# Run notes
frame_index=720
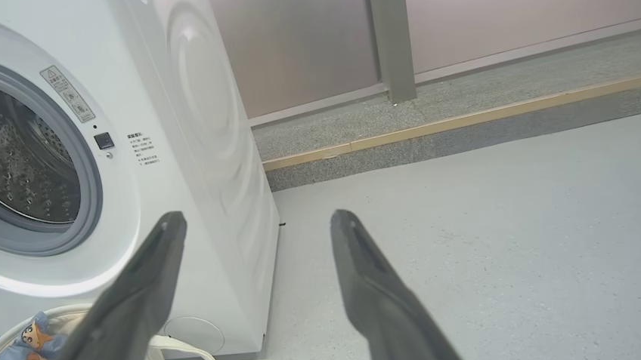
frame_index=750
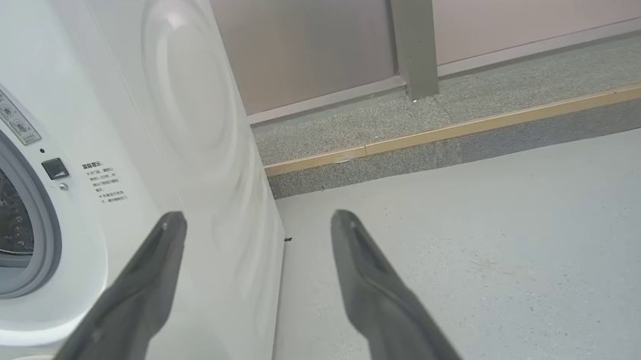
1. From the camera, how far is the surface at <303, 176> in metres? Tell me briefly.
1.095 meters, roughly.
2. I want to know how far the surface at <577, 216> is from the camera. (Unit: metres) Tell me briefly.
Its depth is about 0.827 meters.
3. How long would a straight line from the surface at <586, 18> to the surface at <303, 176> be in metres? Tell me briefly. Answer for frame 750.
About 1.013 meters, straight-line.
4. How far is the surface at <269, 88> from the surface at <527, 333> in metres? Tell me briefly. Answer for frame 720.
I get 1.162 meters.
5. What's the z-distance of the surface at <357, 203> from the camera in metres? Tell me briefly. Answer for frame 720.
Estimated at 1.093 meters.
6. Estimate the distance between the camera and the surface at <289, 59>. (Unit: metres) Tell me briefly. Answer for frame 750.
Maybe 1.305 meters.
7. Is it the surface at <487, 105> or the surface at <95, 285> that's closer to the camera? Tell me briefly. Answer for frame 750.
Pretty sure it's the surface at <95, 285>.
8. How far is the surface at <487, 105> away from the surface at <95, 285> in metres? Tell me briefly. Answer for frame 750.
Approximately 1.040 meters.
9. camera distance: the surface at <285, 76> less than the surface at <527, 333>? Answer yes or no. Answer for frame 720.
No
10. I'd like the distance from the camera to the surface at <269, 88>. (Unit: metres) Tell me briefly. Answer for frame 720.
About 1.484 meters from the camera.
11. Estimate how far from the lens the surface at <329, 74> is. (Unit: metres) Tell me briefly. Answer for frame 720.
Close to 1.473 meters.
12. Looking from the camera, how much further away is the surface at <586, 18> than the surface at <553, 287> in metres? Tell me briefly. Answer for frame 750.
It's 0.547 meters deeper.
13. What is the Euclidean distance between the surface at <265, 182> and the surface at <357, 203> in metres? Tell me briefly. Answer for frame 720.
About 0.277 meters apart.
